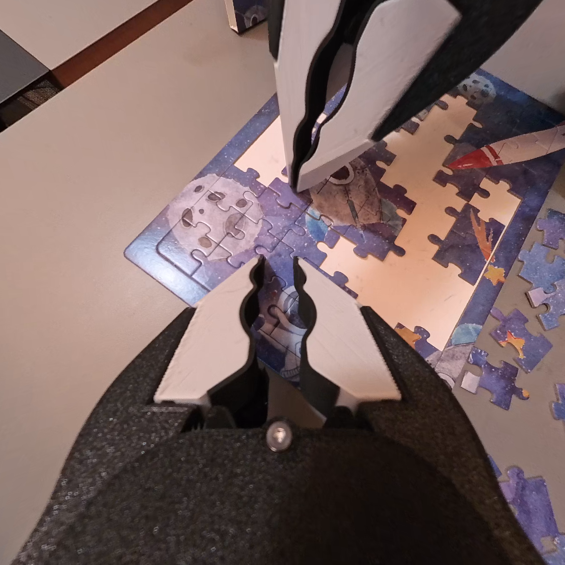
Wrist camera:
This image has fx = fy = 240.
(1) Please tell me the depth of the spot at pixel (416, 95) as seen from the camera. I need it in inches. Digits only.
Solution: 3.3
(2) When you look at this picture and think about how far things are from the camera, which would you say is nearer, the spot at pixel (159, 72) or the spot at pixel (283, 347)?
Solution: spot at pixel (283, 347)
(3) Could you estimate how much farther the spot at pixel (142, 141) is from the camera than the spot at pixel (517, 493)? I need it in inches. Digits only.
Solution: 1.6
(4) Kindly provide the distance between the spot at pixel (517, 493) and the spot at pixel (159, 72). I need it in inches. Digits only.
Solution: 14.5
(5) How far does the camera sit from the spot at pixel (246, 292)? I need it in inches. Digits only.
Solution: 4.0
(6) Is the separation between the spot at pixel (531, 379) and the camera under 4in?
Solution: no
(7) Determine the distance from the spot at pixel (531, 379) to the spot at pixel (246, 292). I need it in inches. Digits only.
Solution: 7.3
